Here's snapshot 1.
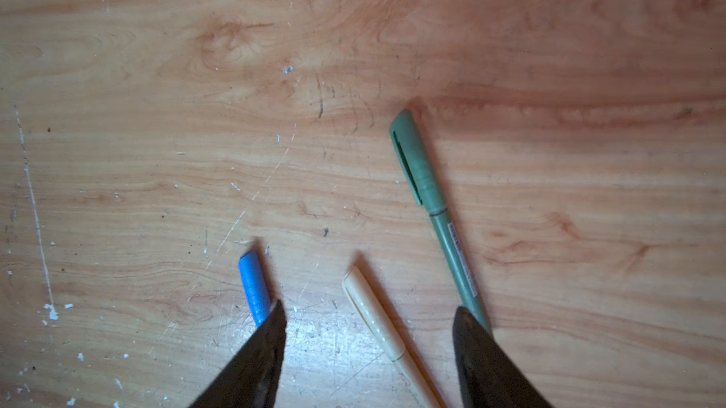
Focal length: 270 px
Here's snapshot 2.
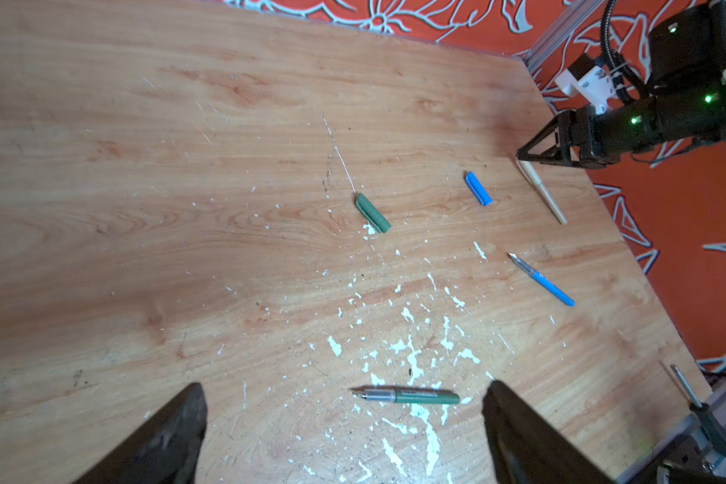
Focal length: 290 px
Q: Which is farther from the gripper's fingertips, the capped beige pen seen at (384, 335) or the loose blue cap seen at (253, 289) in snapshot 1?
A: The loose blue cap
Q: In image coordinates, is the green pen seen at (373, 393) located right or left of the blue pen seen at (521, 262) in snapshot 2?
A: Left
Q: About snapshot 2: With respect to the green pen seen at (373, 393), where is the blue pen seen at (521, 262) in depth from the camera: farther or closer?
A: Farther
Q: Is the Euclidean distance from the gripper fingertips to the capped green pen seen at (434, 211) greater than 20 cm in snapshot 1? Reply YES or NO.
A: NO
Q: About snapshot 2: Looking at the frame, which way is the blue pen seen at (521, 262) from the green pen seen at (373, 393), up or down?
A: Up
